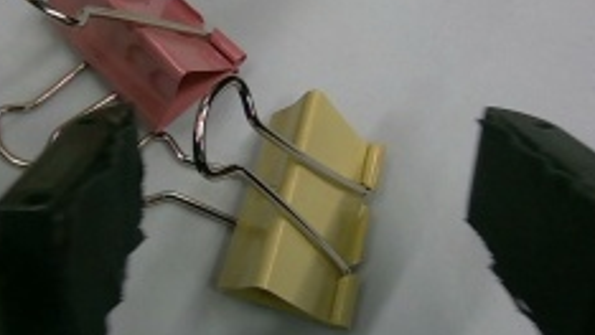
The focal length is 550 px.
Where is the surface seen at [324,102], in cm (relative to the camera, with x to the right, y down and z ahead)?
(0.5, -1.4, 11.4)

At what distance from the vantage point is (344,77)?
141mm

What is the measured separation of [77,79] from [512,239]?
99 millimetres

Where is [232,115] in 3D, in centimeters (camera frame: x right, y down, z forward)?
(-1.6, -1.3, 13.2)

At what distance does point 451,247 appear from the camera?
0.131 meters

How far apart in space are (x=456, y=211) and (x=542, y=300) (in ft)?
0.180

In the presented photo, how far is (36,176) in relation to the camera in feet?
0.230

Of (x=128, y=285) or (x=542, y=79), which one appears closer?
(x=128, y=285)

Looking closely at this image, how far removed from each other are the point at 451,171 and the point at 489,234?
0.149ft

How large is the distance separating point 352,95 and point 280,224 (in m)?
0.049

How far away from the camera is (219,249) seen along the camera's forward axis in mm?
120

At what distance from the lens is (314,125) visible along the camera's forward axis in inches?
4.40

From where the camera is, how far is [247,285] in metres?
0.104

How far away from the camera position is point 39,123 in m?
0.122

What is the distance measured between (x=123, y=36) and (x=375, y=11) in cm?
7.0

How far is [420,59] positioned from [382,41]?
1.1 cm

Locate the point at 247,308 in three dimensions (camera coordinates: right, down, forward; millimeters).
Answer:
(-11, 29, 118)

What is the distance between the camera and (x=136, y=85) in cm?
11.9

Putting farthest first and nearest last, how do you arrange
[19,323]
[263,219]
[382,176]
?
[382,176] → [263,219] → [19,323]

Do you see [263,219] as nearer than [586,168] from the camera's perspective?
No

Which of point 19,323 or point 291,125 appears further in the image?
point 291,125

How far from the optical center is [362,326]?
4.77 inches

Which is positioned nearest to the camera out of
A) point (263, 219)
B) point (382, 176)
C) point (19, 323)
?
point (19, 323)
